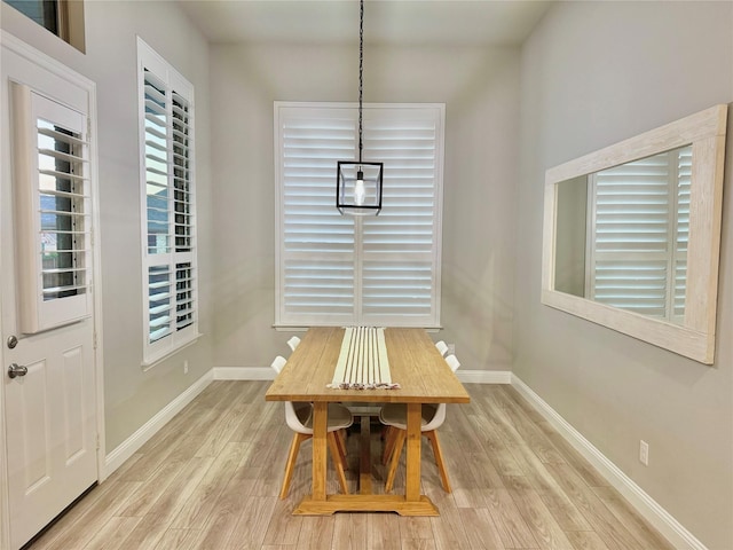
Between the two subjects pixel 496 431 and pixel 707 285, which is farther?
pixel 496 431

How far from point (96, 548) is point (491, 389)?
344cm

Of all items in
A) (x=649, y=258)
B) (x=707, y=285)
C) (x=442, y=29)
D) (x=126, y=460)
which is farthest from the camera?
(x=442, y=29)

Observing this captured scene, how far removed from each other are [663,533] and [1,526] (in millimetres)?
3091

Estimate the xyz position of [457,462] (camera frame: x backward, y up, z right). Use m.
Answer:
(-2.82, -1.25, 0.61)

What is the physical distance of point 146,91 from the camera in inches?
121

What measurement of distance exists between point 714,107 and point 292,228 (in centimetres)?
343

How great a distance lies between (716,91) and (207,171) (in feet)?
13.0

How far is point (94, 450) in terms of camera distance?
2486 millimetres

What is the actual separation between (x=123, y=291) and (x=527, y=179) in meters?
3.57

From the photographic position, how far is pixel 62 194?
2143mm

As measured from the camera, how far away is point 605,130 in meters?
2.75

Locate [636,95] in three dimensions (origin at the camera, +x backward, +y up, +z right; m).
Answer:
(-2.43, 1.03, 1.55)

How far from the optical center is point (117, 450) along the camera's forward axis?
272 cm

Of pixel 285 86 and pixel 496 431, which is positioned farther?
pixel 285 86

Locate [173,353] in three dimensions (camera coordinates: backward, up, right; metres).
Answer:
(-3.49, -0.65, -1.59)

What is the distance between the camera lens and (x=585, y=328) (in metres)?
2.93

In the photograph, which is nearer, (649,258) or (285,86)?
(649,258)

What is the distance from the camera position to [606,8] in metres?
2.75

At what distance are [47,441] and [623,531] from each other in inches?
115

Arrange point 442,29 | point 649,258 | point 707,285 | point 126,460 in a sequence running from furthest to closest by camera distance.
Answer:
point 442,29 → point 126,460 → point 649,258 → point 707,285

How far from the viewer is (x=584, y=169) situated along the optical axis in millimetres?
2934

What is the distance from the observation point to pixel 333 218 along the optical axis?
4.38 m
